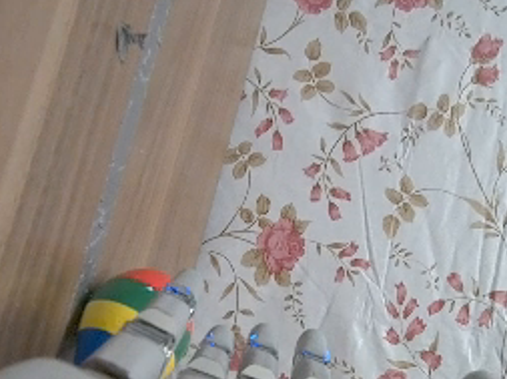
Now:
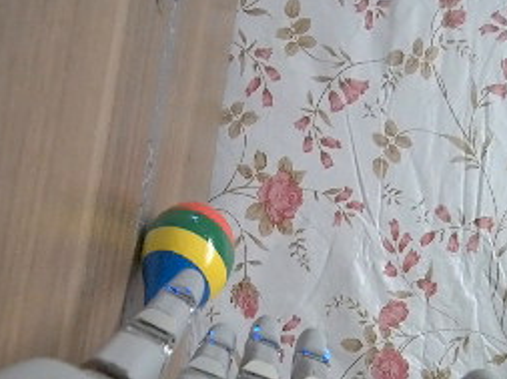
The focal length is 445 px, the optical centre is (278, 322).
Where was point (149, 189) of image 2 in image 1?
[96, 253]
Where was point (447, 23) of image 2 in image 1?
[478, 80]
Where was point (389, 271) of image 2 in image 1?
[391, 338]
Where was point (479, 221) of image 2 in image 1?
[495, 294]
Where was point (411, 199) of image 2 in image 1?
[422, 263]
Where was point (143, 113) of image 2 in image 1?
[88, 172]
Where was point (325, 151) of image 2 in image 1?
[333, 202]
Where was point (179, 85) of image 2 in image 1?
[156, 133]
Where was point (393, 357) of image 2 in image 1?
out of view
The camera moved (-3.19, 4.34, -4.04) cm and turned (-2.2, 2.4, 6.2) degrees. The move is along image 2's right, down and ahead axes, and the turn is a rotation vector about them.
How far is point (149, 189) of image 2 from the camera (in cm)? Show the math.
Same point in image 1: (96, 253)
Lens distortion: small, but non-square pixels can throw off triangulation
Depth by eye ~ 27.8 cm
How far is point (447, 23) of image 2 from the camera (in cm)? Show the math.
Same point in image 1: (478, 80)
Lens distortion: small, but non-square pixels can throw off triangulation
Depth by eye ~ 57.4 cm
